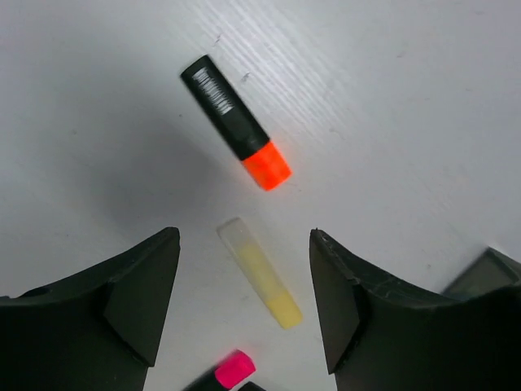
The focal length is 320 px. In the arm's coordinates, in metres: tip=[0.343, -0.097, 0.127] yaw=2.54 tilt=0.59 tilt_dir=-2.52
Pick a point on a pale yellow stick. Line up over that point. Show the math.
Pale yellow stick: at (260, 274)
Going straight down, the gripper lands at: (217, 174)
Offset right in the image ≈ 0.033 m
Offset up in the image ≈ -0.087 m
Image right, in the arm's axes = (cos(yaw), sin(yaw)) = (cos(2.54), sin(2.54)) = (-0.824, 0.566)
Image up, in the arm's axes = (-sin(yaw), cos(yaw)) = (-0.566, -0.824)
Move = offset right · image right + offset up · image up = 0.033 · (-0.824, 0.566) + (-0.087) · (-0.566, -0.824) = (0.022, 0.090) m
Target = tip + move = (0.343, -0.097) + (0.022, 0.090) = (0.365, -0.007) m
Length of the move = √(0.022² + 0.090²) = 0.093 m
Lined up already (within 0.02 m)? 0.093 ≥ 0.02, so no
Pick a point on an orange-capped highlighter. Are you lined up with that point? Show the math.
Orange-capped highlighter: at (236, 123)
Going straight down, the gripper lands at: (217, 174)
Offset right in the image ≈ 0.014 m
Offset up in the image ≈ 0.041 m
Image right, in the arm's axes = (cos(yaw), sin(yaw)) = (cos(2.54), sin(2.54)) = (-0.824, 0.566)
Image up, in the arm's axes = (-sin(yaw), cos(yaw)) = (-0.566, -0.824)
Move = offset right · image right + offset up · image up = 0.014 · (-0.824, 0.566) + 0.041 · (-0.566, -0.824) = (-0.035, -0.026) m
Target = tip + move = (0.343, -0.097) + (-0.035, -0.026) = (0.308, -0.123) m
Length of the move = √((-0.035)² + (-0.026)²) = 0.044 m
Lined up (within 0.02 m)? 0.044 ≥ 0.02, so no
